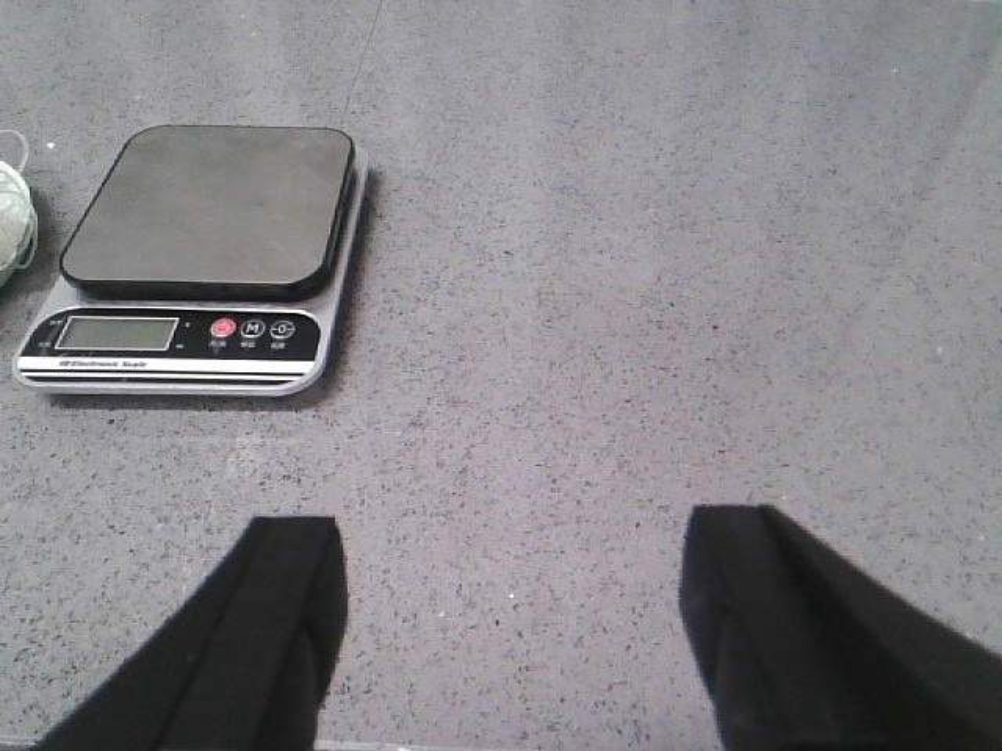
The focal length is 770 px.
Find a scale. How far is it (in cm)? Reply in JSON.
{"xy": [207, 257], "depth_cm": 39.8}
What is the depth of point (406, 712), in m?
0.28
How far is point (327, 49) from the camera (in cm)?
62.8
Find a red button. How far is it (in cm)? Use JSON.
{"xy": [224, 327], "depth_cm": 38.3}
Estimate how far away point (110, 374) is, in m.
0.36
